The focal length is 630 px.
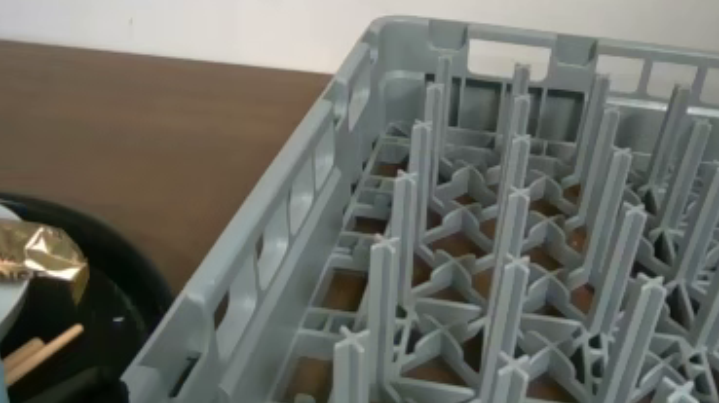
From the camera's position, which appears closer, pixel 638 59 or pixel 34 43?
pixel 638 59

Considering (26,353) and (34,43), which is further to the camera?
(34,43)

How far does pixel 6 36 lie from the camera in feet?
2.24

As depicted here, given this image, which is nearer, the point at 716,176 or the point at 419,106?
the point at 716,176

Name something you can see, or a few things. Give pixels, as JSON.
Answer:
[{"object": "rack pegs", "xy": [620, 271]}]

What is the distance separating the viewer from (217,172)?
0.48 metres

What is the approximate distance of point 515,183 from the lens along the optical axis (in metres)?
0.34

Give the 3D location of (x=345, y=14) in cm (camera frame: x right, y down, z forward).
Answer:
(-1.2, -18.0, 60.7)

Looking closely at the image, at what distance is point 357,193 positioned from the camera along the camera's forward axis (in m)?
0.42

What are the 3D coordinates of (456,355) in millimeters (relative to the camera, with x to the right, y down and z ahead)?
(47, 73, 303)

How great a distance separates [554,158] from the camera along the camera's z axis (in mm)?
468

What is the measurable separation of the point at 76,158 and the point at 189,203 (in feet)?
0.36

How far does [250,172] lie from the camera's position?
47.8cm

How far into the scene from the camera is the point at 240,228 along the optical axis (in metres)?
0.25

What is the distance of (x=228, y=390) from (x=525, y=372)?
0.355 feet

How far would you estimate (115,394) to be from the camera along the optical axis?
0.321 feet

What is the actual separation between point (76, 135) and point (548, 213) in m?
0.37

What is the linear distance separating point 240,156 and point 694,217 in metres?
0.32
